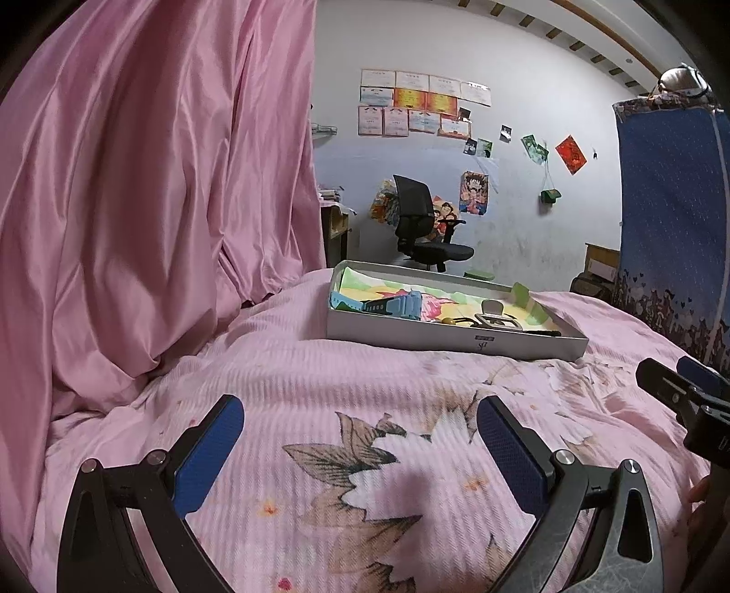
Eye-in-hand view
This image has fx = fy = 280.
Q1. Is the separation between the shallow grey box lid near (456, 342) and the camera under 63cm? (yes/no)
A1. yes

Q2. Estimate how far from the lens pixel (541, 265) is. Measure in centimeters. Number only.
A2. 220.4

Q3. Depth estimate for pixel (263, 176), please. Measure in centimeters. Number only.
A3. 94.1

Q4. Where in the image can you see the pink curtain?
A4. (159, 182)

